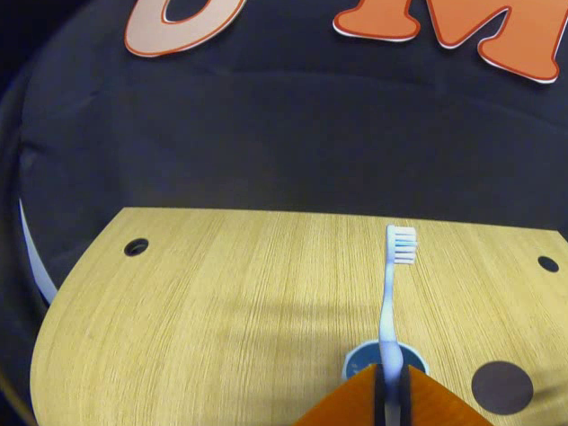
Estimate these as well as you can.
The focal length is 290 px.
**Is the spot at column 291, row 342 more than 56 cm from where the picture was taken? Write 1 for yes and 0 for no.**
0

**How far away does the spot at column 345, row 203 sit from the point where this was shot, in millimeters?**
About 560 mm.

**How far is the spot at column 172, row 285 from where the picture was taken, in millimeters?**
Approximately 446 mm.

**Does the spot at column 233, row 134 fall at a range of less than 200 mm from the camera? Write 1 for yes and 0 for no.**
0

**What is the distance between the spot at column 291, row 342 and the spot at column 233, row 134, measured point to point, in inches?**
About 15.5 in.

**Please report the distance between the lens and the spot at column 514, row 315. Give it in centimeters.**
It's about 32.1 cm away.

